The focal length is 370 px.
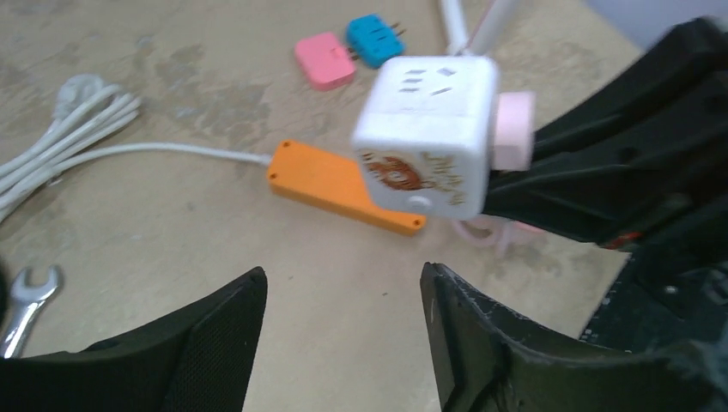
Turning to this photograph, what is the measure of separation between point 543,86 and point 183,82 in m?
0.450

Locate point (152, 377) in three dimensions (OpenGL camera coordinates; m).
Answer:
(-0.041, -0.031, -0.068)

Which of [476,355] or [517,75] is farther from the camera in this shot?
[517,75]

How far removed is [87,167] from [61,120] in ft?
0.153

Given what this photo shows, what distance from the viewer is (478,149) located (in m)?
0.141

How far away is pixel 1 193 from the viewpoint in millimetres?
301

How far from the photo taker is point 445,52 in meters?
0.482

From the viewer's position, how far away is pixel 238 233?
0.354 meters

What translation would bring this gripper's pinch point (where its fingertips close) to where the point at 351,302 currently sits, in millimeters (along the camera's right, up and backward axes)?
(-9, -65, -204)

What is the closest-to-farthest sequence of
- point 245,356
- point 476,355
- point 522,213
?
point 476,355 < point 245,356 < point 522,213

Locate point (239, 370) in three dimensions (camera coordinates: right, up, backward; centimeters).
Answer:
(-4.1, -5.0, -11.5)

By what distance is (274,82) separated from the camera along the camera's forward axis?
41.9cm

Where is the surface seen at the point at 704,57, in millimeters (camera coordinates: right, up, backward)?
(133, 61, -146)

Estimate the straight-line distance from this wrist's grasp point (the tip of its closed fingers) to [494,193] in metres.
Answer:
0.090

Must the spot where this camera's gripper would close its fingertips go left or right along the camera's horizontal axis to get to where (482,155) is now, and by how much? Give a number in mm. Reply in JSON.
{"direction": "right", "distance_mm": 52}

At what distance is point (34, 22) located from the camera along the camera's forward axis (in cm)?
38.9

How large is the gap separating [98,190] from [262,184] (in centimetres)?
15.0

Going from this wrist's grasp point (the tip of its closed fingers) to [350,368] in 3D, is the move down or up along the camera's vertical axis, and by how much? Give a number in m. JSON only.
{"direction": "down", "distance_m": 0.120}

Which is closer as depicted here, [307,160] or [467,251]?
[307,160]

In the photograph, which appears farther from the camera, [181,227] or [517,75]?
[517,75]

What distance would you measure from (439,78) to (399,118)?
1.03 inches

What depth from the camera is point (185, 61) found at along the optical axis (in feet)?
1.334

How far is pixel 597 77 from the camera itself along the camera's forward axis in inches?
20.53

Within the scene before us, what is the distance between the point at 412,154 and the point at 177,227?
28.1cm

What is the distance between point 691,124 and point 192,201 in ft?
1.204

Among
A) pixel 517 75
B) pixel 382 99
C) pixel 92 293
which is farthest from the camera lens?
pixel 517 75

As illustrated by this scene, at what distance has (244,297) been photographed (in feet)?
0.388
